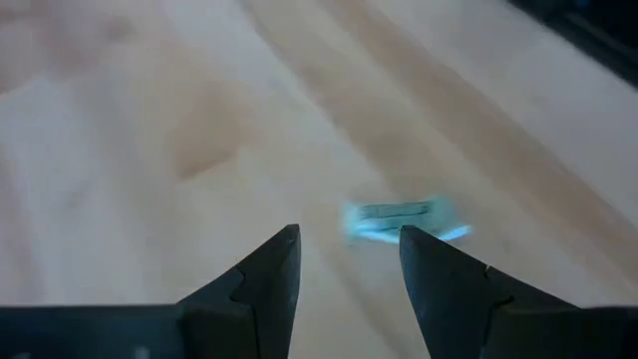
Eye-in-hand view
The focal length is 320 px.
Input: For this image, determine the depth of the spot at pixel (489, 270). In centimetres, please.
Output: 7.3 centimetres
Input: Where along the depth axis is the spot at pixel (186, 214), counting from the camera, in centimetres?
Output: 17.5 centimetres
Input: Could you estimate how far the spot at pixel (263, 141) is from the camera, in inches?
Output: 7.3 inches
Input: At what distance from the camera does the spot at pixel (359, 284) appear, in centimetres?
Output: 15.1 centimetres
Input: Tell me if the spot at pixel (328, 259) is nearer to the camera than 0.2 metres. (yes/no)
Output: yes
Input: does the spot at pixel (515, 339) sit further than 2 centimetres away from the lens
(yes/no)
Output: yes
